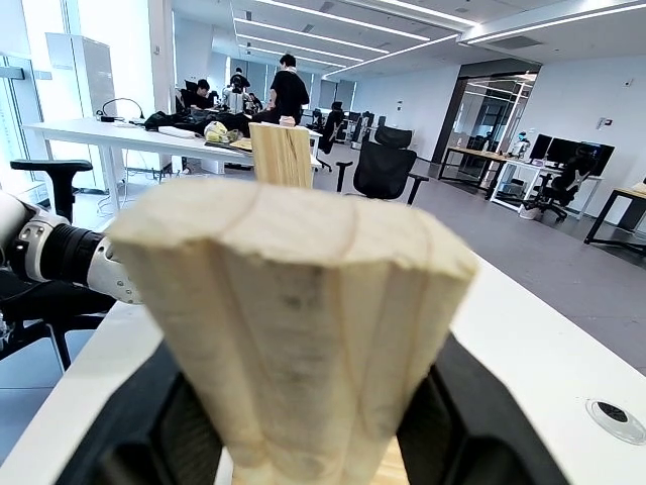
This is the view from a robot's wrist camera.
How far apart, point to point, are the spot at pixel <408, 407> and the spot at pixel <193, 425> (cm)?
4.5cm.
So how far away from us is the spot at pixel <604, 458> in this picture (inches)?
10.0in.
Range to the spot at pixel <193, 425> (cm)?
6.2cm.
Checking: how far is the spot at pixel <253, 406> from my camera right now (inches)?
2.5in.
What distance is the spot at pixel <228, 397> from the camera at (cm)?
6.1cm.
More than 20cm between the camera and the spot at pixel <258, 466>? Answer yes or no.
No.
